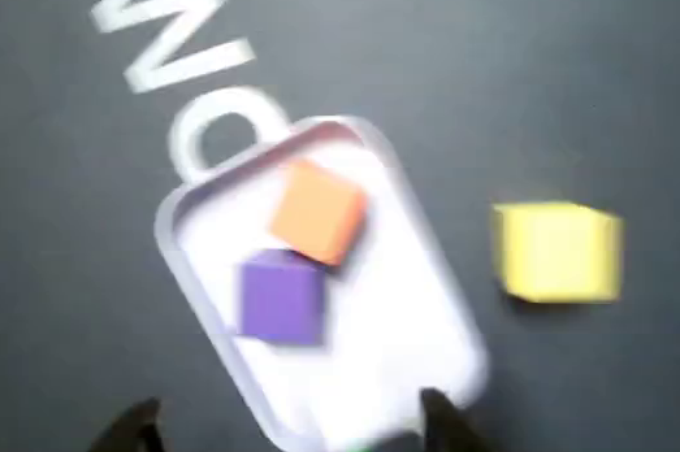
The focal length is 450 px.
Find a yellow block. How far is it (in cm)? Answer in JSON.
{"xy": [557, 250], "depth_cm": 13.3}
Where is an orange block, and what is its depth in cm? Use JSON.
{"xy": [319, 211], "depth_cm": 14.6}
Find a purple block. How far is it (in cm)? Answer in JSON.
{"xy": [281, 299], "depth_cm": 15.1}
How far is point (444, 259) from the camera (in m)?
0.16
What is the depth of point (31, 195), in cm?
17.6
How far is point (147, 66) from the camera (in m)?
0.17
